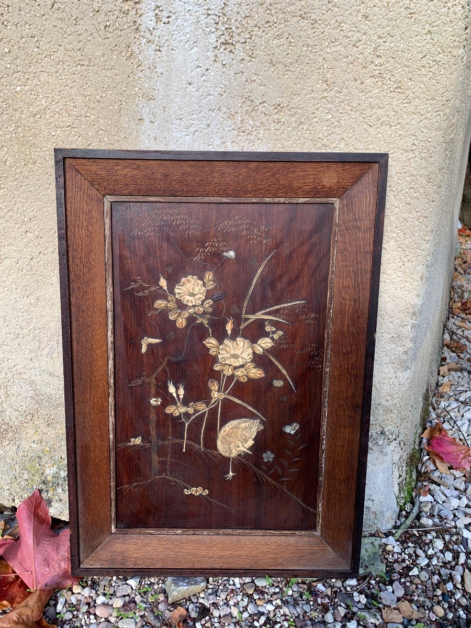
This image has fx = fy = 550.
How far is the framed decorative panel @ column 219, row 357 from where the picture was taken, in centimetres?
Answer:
80.0 centimetres
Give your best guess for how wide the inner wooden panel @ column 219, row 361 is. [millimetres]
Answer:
299 millimetres
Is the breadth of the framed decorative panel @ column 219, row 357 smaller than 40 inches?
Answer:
Yes
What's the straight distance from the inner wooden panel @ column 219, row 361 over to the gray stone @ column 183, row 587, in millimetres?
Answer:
333 millimetres
